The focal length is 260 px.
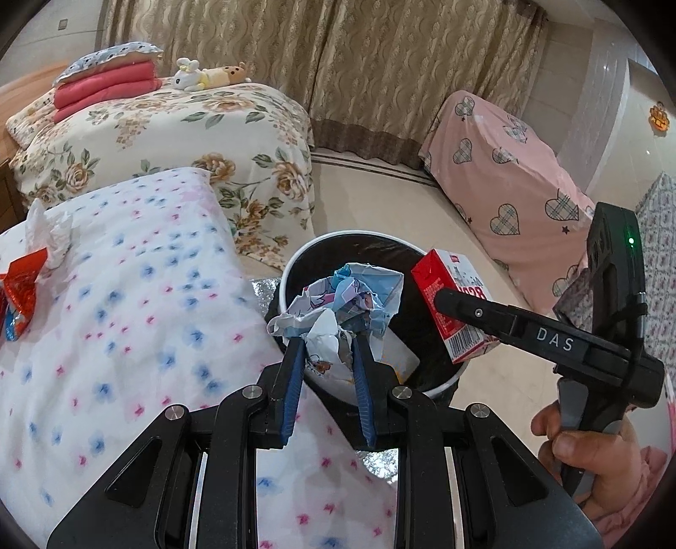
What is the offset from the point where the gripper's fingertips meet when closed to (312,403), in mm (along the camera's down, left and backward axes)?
(45, 8, -22)

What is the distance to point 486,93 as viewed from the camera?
1.431m

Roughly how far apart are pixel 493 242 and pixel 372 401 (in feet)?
5.113

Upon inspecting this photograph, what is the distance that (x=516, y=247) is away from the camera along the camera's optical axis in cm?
112.5

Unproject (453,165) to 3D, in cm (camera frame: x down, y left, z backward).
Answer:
(-77.6, -88.7, -153.5)

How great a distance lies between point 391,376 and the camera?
8.6 centimetres

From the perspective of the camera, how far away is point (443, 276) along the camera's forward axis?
7.26 inches

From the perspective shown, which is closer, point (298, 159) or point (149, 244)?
point (149, 244)

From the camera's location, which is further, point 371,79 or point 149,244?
point 371,79

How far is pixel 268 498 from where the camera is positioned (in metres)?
0.099

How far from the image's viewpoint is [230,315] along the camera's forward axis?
17.5 cm

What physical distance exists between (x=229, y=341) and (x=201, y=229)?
0.401 feet

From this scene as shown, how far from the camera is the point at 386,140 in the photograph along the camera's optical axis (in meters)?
1.834

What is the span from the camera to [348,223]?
1190 millimetres

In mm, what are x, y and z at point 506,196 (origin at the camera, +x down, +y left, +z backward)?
(-450, -1001, -1136)

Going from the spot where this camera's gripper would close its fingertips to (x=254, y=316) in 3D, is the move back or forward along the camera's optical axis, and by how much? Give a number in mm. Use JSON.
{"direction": "forward", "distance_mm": 51}

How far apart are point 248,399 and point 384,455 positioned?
39.6cm

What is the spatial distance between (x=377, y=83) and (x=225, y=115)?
55.48 inches

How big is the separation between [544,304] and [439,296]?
1328 millimetres

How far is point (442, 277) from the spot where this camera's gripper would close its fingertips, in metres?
0.110

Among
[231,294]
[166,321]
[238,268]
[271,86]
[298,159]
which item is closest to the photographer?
[166,321]

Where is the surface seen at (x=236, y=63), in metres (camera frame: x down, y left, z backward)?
(-1.486, 0.618, -1.275)

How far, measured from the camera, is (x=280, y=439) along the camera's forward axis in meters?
0.063

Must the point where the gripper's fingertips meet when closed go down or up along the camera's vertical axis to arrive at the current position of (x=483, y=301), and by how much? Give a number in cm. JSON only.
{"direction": "up", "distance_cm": 2.0}

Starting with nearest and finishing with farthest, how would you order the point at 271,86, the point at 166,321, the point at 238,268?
the point at 166,321, the point at 238,268, the point at 271,86

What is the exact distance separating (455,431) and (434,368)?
23.3cm

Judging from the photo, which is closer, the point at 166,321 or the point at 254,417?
the point at 254,417
